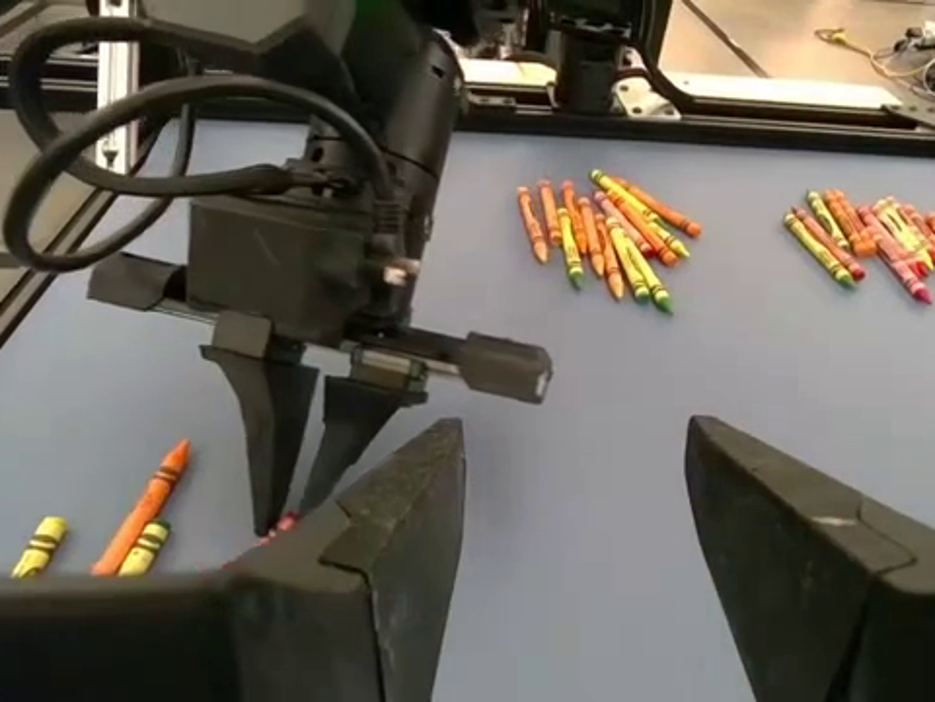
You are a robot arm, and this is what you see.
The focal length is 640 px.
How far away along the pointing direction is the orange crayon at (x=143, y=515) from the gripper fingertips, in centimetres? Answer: 11.8 centimetres
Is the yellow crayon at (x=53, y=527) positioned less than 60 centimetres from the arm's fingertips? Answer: Yes
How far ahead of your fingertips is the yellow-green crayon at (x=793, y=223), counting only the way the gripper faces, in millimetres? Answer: 390 millimetres
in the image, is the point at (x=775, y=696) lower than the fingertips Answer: Yes
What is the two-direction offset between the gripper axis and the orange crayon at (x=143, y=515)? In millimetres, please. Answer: Left 161 millimetres / down 97 millimetres
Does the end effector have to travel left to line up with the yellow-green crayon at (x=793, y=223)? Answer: No
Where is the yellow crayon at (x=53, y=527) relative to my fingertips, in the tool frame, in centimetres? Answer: Left 19.2 centimetres / down 9.7 centimetres / forward 11.0 centimetres
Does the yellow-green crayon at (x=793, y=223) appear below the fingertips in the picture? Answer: No
